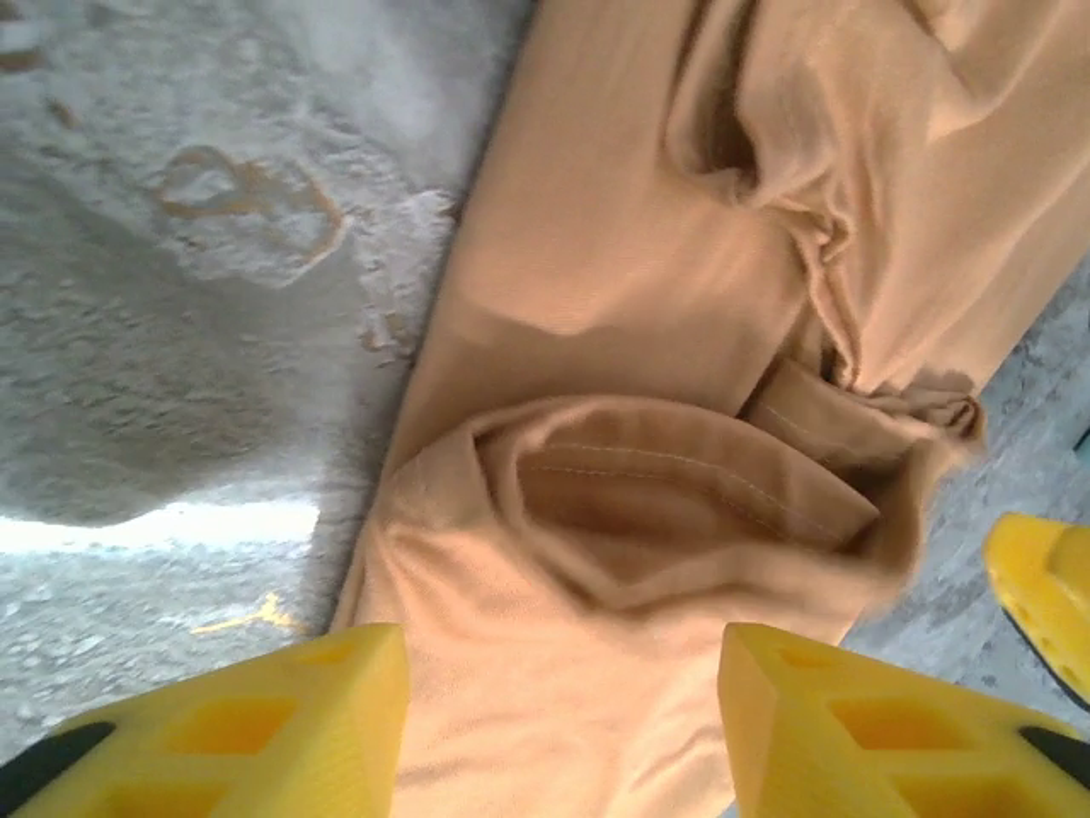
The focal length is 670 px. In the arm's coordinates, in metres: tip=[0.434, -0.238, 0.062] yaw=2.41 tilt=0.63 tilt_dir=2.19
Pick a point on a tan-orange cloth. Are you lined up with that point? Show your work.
Tan-orange cloth: at (767, 229)
Spot straight below the gripper: (477, 559)
Offset right in the image: about 0.077 m
Offset up in the image: about 0.037 m
Image right, in the arm's axes = (cos(yaw), sin(yaw)) = (cos(2.41), sin(2.41)) = (-0.744, 0.668)
Image up, in the arm's axes = (-sin(yaw), cos(yaw)) = (-0.668, -0.744)
Move = offset right * image right + offset up * image up = 0.077 * (-0.744, 0.668) + 0.037 * (-0.668, -0.744) = (-0.082, 0.024) m
New position = tip + move = (0.434, -0.238) + (-0.082, 0.024) = (0.352, -0.214) m
Length of the move = sqrt((-0.082)^2 + 0.024^2) = 0.085 m
Lined up (within 0.02 m)? 0.085 >= 0.02, so no
